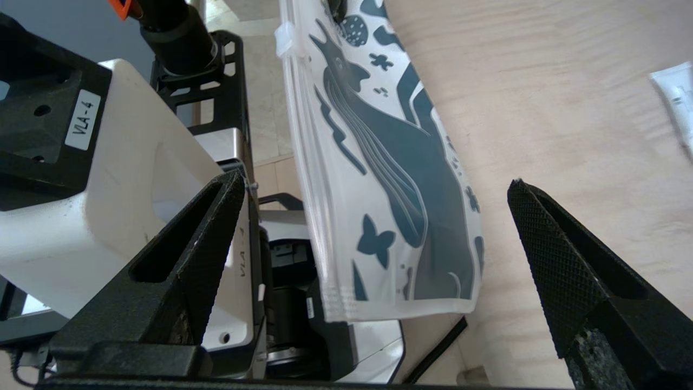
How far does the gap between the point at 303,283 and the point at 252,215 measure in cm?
40.3

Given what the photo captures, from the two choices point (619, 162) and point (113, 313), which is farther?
point (619, 162)

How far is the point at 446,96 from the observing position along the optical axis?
249 mm

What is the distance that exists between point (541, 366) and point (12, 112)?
30.8cm

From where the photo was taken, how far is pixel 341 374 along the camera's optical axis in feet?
2.21

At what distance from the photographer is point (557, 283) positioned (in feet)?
0.30

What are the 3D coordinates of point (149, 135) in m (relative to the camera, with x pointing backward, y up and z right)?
(-0.248, 0.045, -0.145)

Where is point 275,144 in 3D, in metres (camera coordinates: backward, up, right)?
(-1.275, 0.194, -0.278)

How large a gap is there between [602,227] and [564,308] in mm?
145

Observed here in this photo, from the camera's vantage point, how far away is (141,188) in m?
0.23

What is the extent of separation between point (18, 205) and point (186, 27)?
402 millimetres

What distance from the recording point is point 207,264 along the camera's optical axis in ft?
0.29

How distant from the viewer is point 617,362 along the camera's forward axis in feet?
0.23

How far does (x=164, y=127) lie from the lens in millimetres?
273

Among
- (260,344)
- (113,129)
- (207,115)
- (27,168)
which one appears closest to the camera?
(27,168)

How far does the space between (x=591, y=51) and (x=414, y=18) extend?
137 millimetres

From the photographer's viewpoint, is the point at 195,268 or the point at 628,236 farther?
the point at 628,236

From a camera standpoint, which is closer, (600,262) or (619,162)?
(600,262)

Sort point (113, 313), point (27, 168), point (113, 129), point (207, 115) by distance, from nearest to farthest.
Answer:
point (113, 313) < point (27, 168) < point (113, 129) < point (207, 115)

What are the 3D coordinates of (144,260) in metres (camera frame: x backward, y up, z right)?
(-0.079, -0.015, -0.047)

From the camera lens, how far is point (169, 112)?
28.7cm

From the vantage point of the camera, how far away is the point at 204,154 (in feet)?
1.13

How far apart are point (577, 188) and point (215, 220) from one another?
21.0 cm
